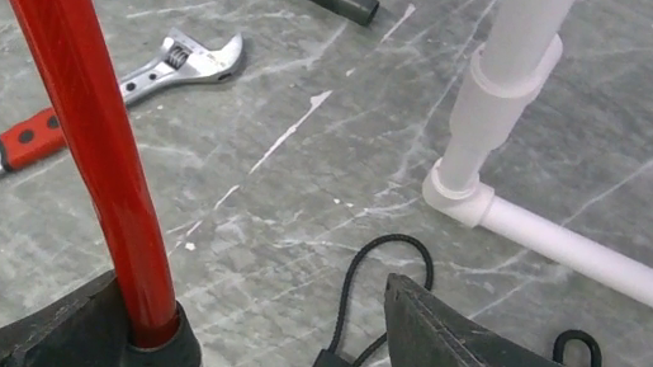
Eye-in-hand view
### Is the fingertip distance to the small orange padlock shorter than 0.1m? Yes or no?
no

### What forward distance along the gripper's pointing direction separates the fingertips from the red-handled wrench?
around 0.322m

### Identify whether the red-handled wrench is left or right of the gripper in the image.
left

